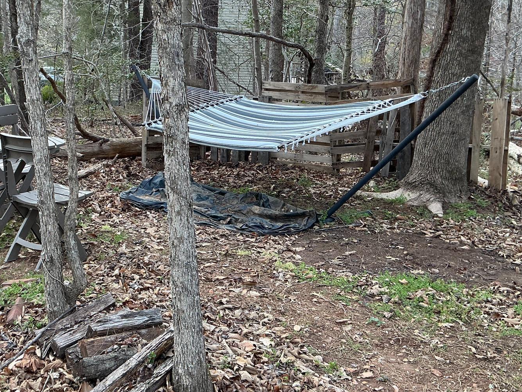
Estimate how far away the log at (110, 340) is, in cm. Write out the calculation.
Endpoints: (79, 349), (162, 332)
Actual size ≈ 37.7 cm
Size in the image = sqrt((162 - 79)^2 + (349 - 332)^2) = 85 px
Focal length ≈ 650 px
Distance from the camera = focal length * actual size / size in the image = 650 * 37.7 / 85 = 288.3 cm
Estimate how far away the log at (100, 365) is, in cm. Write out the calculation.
Endpoints: (71, 368), (137, 351)
Actual size ≈ 27.7 cm
Size in the image = sqrt((137 - 71)^2 + (368 - 351)^2) = 68 px
Distance from the camera = focal length * actual size / size in the image = 650 * 27.7 / 68 = 264.8 cm
